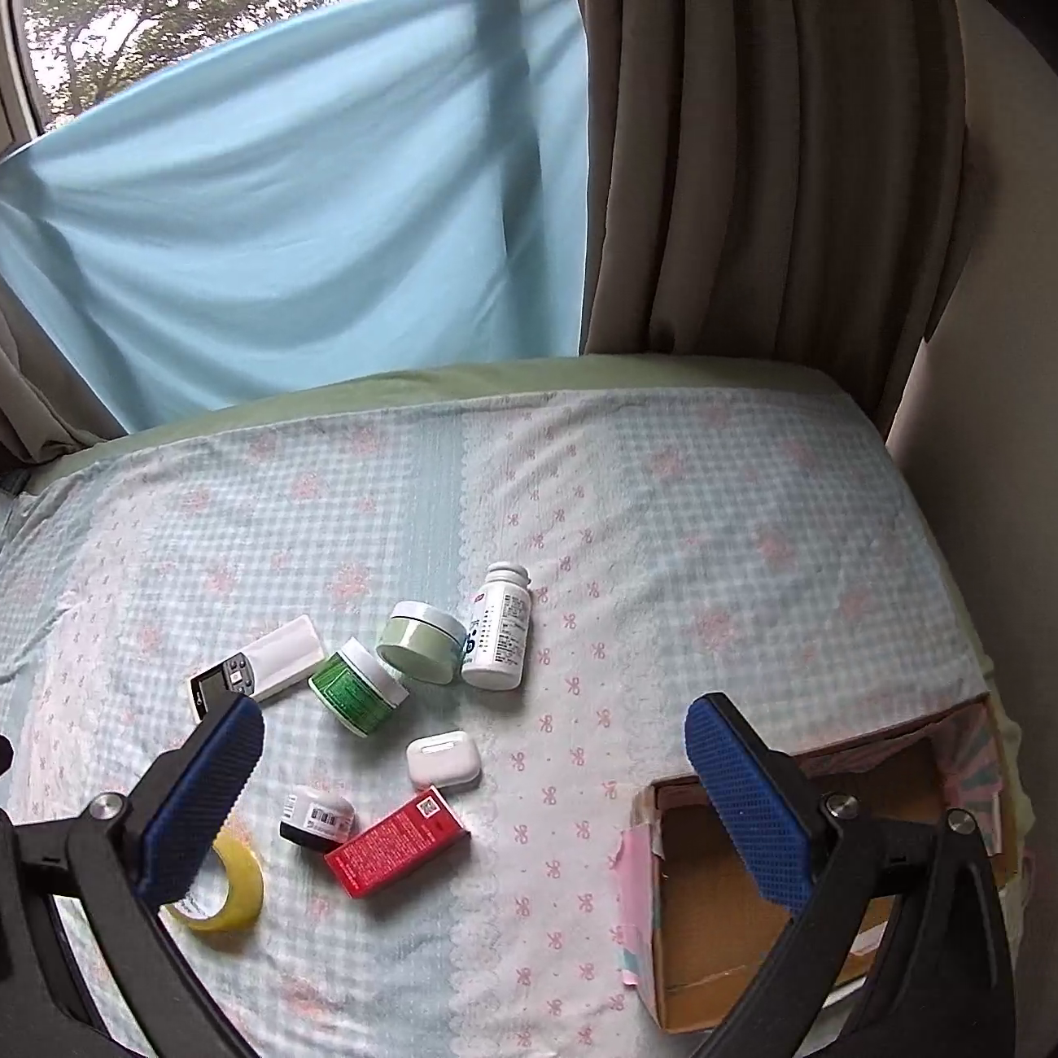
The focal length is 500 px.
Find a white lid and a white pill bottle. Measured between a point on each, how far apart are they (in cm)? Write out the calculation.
White lid: pixel (410, 608), depth ≈ 40.8 cm
White pill bottle: pixel (500, 608), depth ≈ 41.5 cm
Gap across the image ≈ 7.4 cm
Depth gap = 41.5 − 40.8 = 0.7 cm
Straight-line distance = √(gap across the image² + depth gap²) = √(7.4² + 0.7²) = 7.4 cm
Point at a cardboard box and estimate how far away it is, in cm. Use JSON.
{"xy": [699, 931], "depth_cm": 26.9}
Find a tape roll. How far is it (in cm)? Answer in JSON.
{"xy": [238, 872], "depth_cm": 31.8}
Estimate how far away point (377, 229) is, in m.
0.699
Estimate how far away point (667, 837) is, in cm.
31.7
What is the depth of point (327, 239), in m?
0.710
